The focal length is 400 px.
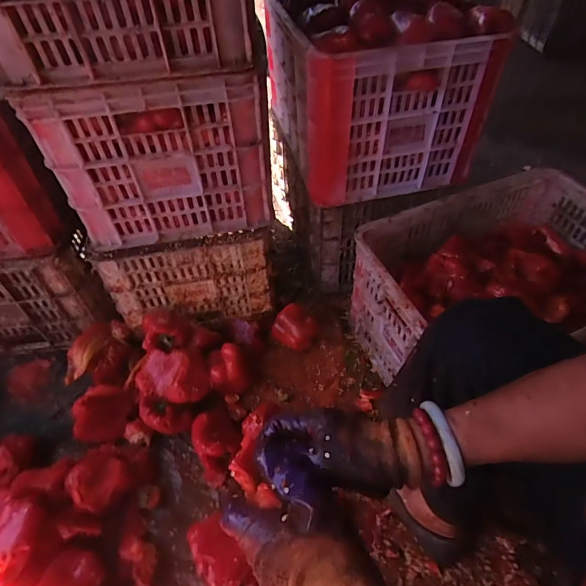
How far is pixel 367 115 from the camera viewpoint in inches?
26.31

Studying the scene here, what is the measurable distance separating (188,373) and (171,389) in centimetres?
4.3

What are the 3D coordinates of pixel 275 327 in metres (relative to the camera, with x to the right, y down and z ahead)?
(-0.039, 0.075, 0.927)

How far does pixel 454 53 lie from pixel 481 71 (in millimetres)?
71

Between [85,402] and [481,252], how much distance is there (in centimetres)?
82.9

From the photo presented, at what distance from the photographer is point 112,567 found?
2.215ft

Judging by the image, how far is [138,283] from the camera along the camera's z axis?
79.8cm

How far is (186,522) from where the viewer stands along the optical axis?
28.92 inches

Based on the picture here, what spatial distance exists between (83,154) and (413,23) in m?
0.559

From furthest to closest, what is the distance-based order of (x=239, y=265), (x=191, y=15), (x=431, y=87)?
(x=239, y=265) → (x=431, y=87) → (x=191, y=15)

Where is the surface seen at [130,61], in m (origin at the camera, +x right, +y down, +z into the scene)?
(-0.210, -0.301, 0.501)

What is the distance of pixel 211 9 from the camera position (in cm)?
46.8

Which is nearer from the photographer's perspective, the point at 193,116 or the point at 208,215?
the point at 193,116

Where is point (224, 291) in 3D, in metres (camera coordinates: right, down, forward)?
(-0.151, -0.006, 0.887)

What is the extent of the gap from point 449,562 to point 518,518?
5.66 inches

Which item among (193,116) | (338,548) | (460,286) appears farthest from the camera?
(460,286)

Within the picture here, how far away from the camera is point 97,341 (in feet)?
2.907

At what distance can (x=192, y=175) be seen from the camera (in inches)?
25.72

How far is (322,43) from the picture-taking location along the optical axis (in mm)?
603

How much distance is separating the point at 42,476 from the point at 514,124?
1.834 metres

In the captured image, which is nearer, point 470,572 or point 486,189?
point 470,572

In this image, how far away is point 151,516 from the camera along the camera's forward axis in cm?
72.9

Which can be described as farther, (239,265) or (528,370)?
(239,265)
